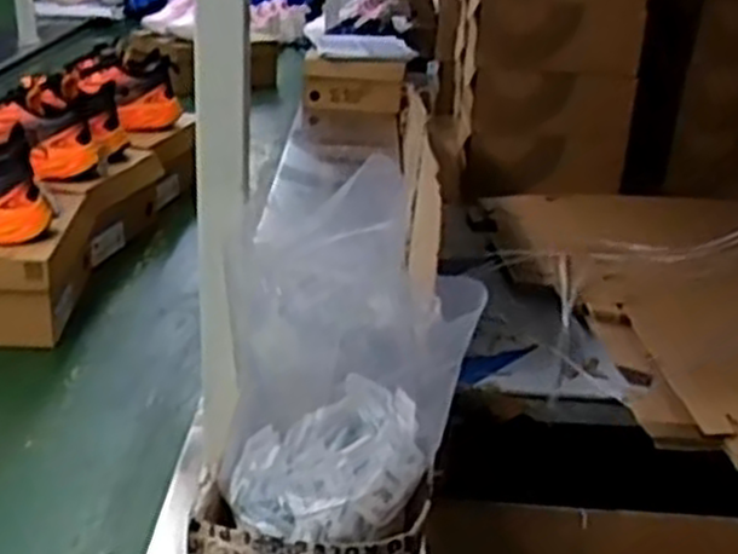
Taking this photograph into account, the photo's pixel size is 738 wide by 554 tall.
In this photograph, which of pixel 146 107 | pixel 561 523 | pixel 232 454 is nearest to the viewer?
pixel 232 454

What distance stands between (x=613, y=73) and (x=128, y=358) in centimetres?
103.5

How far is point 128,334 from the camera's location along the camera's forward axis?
1.238 metres

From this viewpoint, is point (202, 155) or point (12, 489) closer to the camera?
point (202, 155)

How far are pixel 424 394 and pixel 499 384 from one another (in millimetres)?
343

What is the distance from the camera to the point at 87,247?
4.517 ft

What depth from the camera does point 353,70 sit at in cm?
232.1

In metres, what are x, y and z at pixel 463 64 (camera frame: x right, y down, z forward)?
(0.201, -0.444, 2.094)

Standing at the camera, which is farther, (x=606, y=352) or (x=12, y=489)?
(x=606, y=352)

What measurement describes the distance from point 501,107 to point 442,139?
0.400 meters

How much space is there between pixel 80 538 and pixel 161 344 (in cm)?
38.6

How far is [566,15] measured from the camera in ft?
5.722

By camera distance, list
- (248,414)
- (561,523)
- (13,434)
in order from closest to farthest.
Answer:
(248,414), (13,434), (561,523)

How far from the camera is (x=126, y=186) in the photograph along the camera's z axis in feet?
4.836

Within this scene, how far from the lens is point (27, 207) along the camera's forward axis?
1.172 metres

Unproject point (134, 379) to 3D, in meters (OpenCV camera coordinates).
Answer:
(-0.274, 0.120, 1.128)

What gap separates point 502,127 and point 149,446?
104.3 cm

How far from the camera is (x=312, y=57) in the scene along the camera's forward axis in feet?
7.719

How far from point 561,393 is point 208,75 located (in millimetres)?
548

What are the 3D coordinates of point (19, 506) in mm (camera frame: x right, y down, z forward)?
(-327, 215, 893)

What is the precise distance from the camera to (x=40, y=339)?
1.169m

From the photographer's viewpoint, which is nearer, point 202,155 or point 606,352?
point 202,155

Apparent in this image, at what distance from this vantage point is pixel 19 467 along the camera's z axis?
3.129 ft
